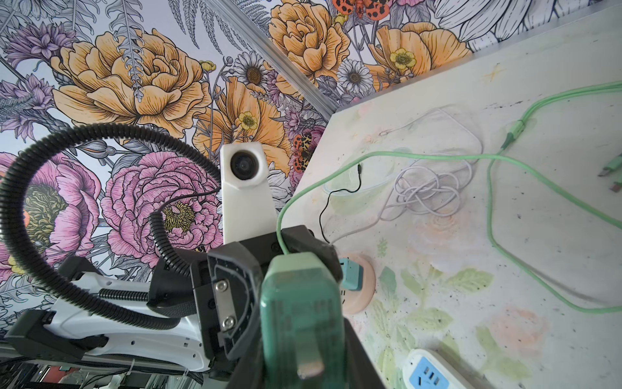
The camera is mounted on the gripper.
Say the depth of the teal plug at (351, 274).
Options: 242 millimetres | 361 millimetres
361 millimetres
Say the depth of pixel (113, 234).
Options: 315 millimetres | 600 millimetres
600 millimetres
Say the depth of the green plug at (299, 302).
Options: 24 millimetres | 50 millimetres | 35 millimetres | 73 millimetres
73 millimetres
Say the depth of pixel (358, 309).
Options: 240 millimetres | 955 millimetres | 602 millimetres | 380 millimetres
380 millimetres
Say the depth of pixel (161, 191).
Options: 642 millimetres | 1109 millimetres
642 millimetres
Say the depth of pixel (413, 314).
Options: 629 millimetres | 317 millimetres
317 millimetres
